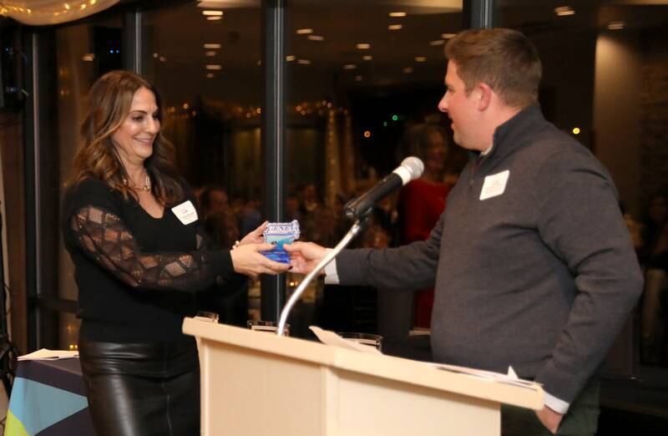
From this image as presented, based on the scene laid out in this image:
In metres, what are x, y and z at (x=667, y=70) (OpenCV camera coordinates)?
(0.97, -0.43, 2.63)

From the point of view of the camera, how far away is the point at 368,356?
65.1 inches

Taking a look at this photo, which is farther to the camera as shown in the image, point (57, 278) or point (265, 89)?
point (57, 278)

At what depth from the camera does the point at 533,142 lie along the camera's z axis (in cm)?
210

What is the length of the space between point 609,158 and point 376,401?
1374 mm

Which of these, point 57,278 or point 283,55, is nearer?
point 283,55

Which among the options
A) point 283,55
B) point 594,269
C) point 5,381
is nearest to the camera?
point 594,269

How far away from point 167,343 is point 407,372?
4.59ft

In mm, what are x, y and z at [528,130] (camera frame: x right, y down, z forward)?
(453, -204, 2125)

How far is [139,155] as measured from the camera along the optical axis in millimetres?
2896

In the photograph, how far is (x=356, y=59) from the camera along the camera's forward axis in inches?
143

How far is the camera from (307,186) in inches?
152

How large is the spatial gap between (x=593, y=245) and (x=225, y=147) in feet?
8.58

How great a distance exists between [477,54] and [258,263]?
0.95 metres

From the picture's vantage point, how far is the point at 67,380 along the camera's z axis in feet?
12.0

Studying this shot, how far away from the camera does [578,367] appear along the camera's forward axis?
1.92 meters

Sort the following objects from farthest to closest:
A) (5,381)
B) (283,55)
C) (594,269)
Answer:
(5,381) > (283,55) > (594,269)

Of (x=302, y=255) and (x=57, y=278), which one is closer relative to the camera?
(x=302, y=255)

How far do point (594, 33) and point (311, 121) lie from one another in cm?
139

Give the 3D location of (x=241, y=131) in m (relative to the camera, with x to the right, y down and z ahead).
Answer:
(-0.42, -0.39, 4.13)

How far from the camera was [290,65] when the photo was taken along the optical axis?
3879mm

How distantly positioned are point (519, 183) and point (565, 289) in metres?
0.26

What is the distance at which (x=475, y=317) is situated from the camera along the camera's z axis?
2096 mm
